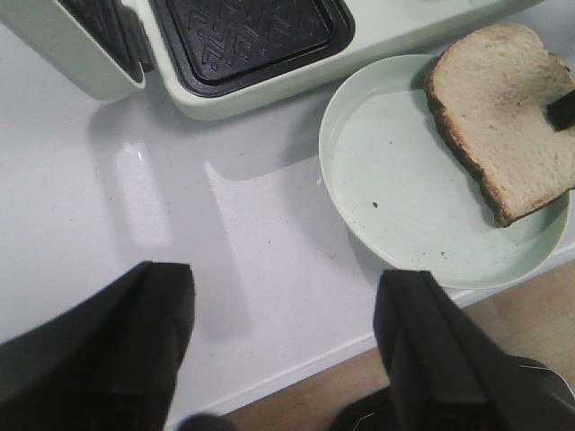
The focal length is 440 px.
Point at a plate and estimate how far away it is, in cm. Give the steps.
Position in the image: (404, 195)
Endpoints: (338, 89), (523, 277)
Size in the image = √((523 − 338)² + (277 − 89)²) = 264 px
Physical size ≈ 18.8 cm
Distance = focal length × physical size / size in the image = 440 × 18.8 / 264 = 31.3 cm
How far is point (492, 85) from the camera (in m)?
0.33
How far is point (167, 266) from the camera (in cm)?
11.0
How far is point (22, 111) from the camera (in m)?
0.38
